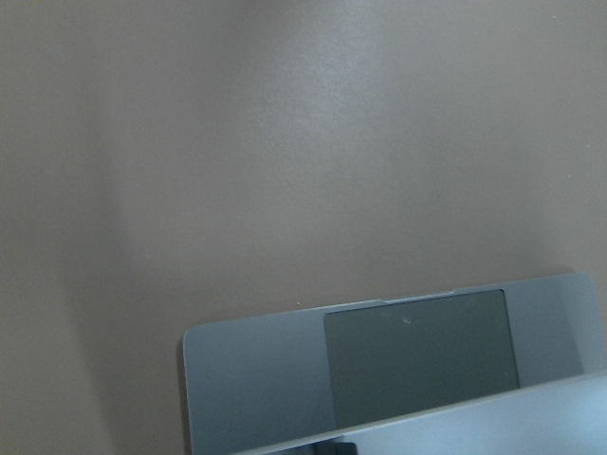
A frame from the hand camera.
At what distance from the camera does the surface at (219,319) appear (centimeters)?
The depth is 26.5 centimeters.
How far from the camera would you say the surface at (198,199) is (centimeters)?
The surface at (198,199) sits about 27.2 centimeters away.
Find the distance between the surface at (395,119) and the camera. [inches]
12.6 inches.
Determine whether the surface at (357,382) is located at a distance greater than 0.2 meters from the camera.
Yes.
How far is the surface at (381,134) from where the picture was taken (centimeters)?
Around 31.5 centimeters.
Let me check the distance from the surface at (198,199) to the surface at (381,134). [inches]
Best guess: 5.4 inches.
